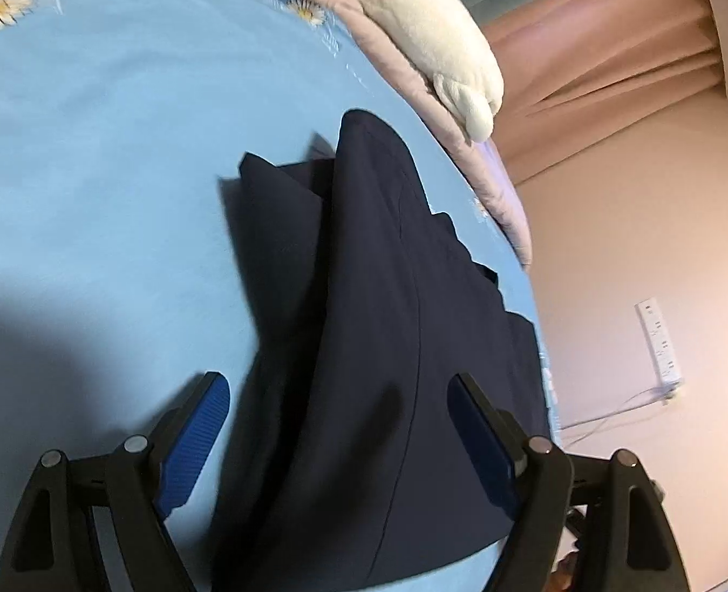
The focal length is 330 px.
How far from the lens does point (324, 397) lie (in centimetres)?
11.0

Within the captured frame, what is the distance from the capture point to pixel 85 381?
69 mm

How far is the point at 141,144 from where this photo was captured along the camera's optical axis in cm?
10.9

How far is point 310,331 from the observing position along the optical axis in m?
0.14

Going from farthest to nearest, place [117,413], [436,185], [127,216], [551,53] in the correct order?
[551,53]
[436,185]
[127,216]
[117,413]

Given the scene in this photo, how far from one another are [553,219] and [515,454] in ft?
5.35

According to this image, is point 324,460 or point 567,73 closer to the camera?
point 324,460

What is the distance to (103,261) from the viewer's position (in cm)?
8.5

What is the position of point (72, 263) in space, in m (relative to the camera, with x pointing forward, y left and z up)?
(0.075, 0.092, 0.010)

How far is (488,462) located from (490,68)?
30.89 inches

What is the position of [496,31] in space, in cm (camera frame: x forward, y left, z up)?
(93.0, -54.9, 103.4)

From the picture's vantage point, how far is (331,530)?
9.4cm

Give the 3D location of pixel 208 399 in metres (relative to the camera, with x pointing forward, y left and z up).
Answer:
(0.087, 0.045, -0.031)

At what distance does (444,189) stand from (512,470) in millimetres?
511

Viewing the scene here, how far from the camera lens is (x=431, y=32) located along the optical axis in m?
0.48

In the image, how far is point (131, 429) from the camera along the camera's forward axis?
7.6cm

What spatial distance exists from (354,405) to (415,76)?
26.11 inches

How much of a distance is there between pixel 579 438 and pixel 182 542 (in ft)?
4.27

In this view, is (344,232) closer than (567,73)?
Yes

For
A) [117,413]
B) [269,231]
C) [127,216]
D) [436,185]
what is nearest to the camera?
[117,413]

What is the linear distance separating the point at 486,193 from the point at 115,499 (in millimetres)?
886

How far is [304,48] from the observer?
300 millimetres

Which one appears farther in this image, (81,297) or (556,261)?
(556,261)
